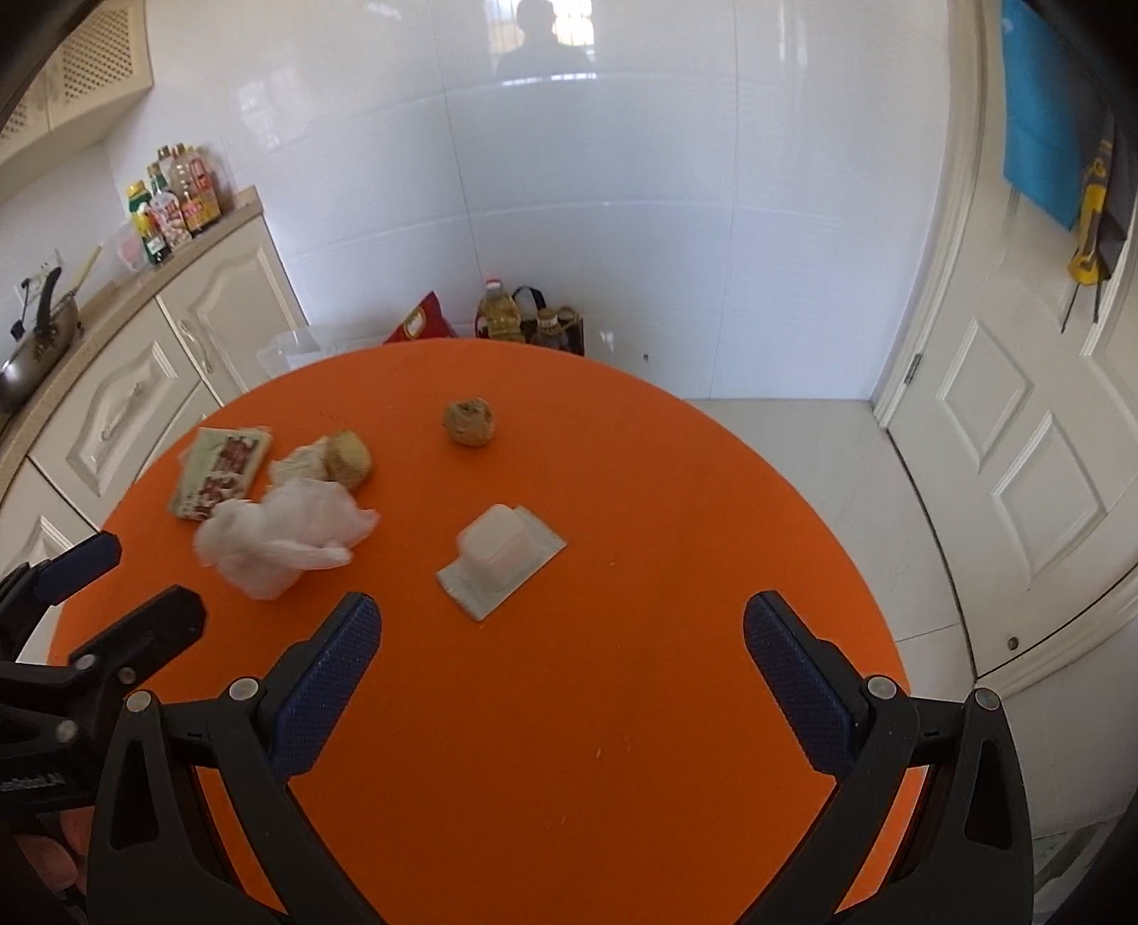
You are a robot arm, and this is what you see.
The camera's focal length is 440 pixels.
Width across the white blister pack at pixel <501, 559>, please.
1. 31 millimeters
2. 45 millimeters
1
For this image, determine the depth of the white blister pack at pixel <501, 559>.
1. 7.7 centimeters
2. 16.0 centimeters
2
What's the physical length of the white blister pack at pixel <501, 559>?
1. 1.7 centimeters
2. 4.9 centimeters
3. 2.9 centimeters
2
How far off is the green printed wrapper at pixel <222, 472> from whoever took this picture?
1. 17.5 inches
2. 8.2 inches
2
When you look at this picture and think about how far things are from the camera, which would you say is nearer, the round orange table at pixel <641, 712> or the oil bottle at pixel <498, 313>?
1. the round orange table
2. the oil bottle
1
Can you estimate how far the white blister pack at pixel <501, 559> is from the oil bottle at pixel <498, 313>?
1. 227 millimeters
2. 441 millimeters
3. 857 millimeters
3
